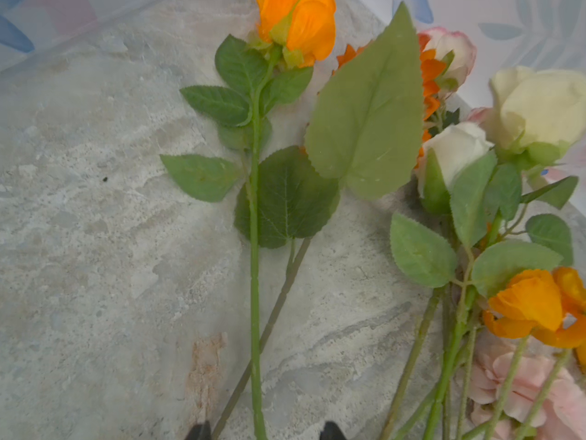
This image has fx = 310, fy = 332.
I'm wondering whether the broad leaf near (365,126) is less wide than 86 mm. yes
What's the distance between the carnation stem near (503,393) and the broad leaf near (365,126)? approximately 175 mm
I want to know how far the broad leaf near (365,126) is from the camera. approximately 192 mm
